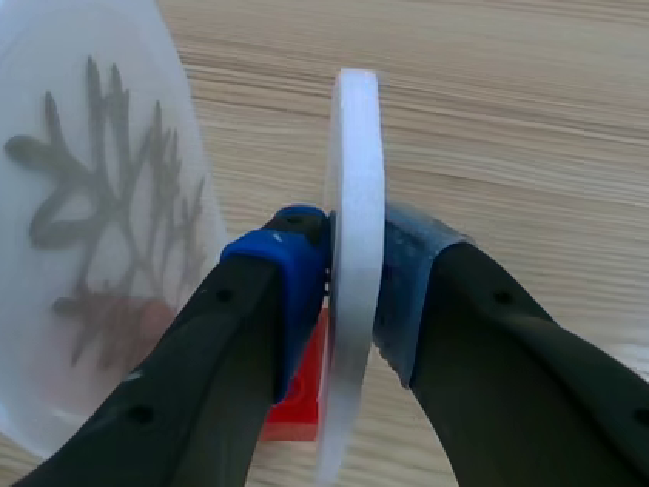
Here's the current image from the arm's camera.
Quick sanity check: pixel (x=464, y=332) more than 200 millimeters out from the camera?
No.
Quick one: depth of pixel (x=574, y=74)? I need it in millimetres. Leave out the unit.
263
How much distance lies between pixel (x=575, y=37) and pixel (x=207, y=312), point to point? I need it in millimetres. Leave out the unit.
242
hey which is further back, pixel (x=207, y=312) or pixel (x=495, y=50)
pixel (x=495, y=50)
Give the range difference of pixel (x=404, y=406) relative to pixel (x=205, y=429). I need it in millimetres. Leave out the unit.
107
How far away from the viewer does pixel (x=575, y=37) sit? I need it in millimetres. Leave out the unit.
275
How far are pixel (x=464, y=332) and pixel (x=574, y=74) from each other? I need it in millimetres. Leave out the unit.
194
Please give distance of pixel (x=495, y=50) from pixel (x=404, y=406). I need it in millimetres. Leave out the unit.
167
